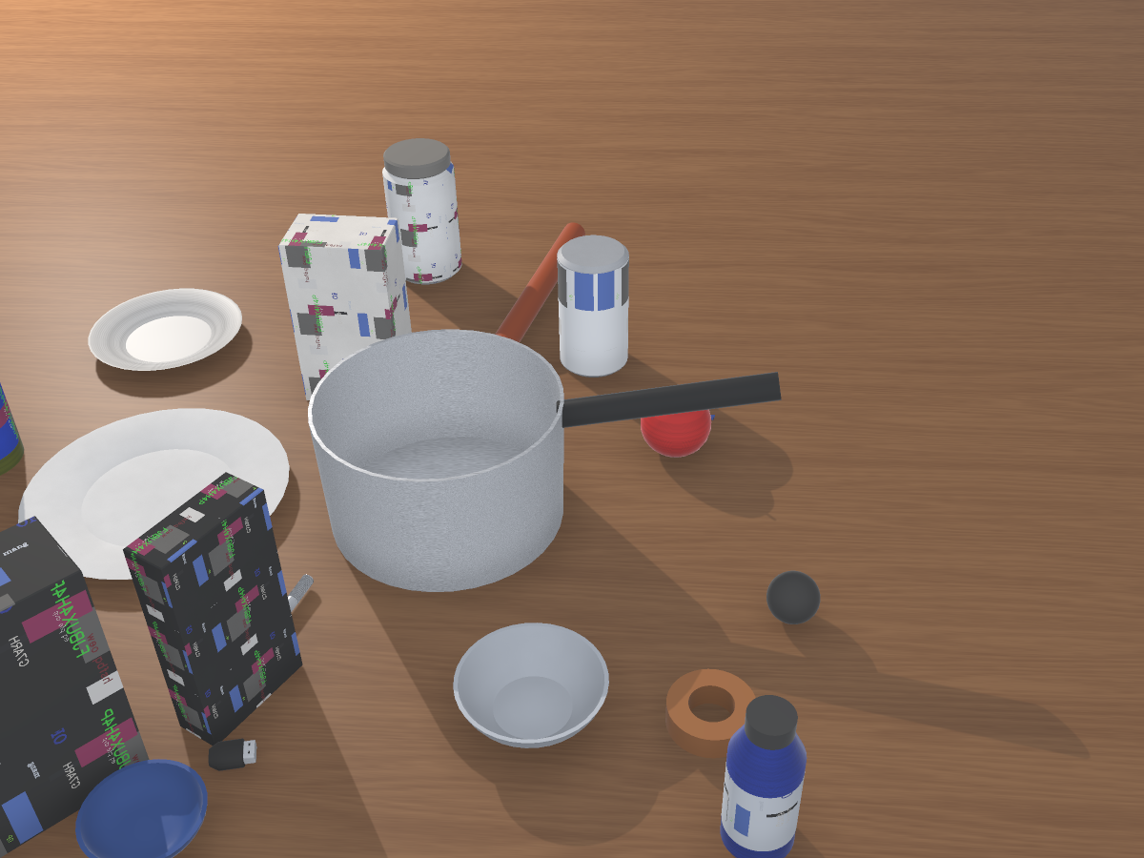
* **camera depth of the spot at (477, 447):** 1.1 metres
* **the plate seen at (165, 329) minus the box seen at (216, 605) depth:** 0.5 metres
* **the can seen at (593, 305) or the spot at (474, 65) farther away:** the spot at (474, 65)
